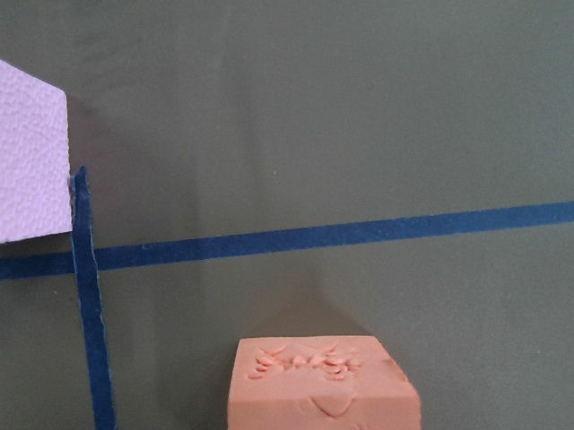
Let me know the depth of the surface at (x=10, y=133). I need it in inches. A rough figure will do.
Roughly 5 in.
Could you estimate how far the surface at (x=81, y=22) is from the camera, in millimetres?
Roughly 179 mm.
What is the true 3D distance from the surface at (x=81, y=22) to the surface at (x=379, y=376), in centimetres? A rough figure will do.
Roughly 19 cm.
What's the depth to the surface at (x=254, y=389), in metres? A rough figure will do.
Roughly 0.14 m.
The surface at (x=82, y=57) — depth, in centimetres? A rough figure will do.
Roughly 18 cm.
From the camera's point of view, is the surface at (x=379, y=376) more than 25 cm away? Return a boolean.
False
